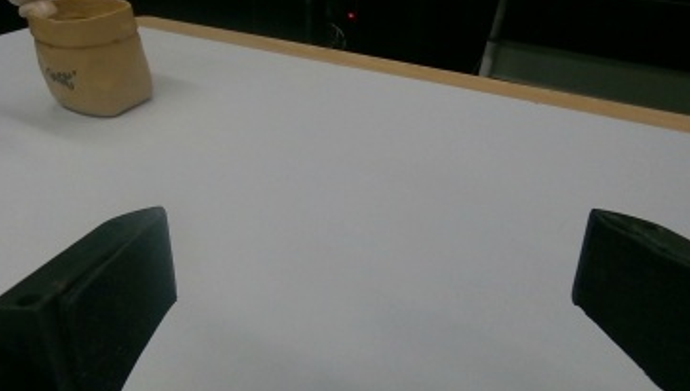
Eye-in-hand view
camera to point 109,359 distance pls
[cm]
6.3 centimeters
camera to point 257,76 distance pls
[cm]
40.5 centimeters
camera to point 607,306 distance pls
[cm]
8.5 centimeters
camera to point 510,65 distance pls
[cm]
153.5 centimeters
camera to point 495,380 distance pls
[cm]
16.6 centimeters
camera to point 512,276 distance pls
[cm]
21.1 centimeters
